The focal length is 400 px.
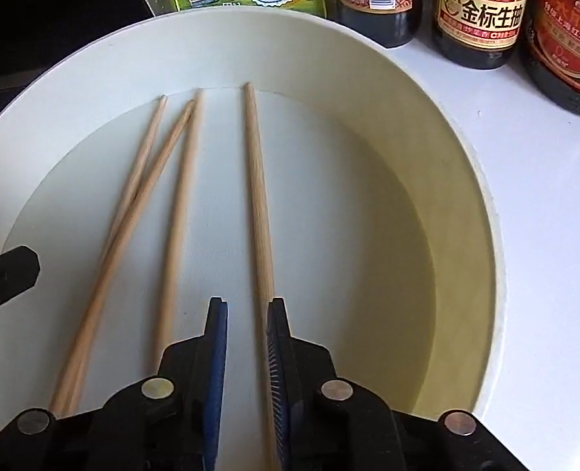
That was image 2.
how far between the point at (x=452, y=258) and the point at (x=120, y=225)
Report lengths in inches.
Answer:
Approx. 6.6 in
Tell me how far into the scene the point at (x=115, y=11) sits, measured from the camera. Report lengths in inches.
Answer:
Approx. 10.1 in
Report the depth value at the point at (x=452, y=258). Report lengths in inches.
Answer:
Approx. 5.9 in
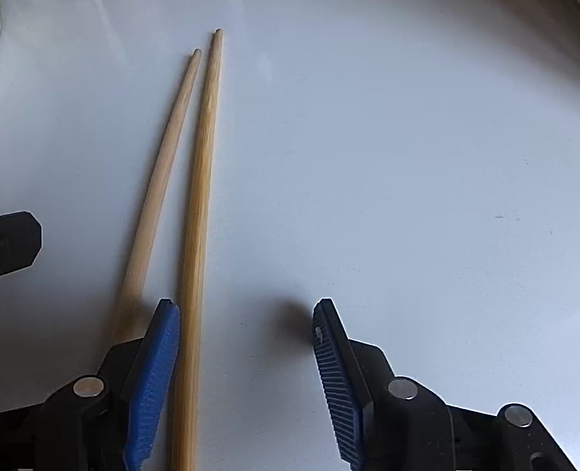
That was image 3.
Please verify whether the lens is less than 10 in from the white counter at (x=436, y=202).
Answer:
Yes
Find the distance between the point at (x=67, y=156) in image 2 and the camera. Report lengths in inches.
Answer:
Approx. 9.5 in
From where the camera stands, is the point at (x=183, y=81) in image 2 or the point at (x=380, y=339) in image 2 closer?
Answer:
The point at (x=380, y=339) in image 2
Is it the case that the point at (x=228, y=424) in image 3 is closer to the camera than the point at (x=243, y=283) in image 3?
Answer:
Yes
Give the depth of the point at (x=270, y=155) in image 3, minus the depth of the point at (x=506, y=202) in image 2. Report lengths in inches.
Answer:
-1.6 in
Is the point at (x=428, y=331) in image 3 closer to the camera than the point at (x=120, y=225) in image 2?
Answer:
Yes
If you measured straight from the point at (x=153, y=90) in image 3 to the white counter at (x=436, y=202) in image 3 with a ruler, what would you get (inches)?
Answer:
Approx. 5.9 in
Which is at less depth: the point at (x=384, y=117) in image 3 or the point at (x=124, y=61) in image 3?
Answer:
The point at (x=384, y=117) in image 3
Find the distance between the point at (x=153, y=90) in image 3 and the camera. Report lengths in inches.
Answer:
Approx. 7.4 in
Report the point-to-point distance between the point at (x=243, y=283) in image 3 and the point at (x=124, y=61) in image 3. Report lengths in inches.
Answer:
Approx. 6.3 in
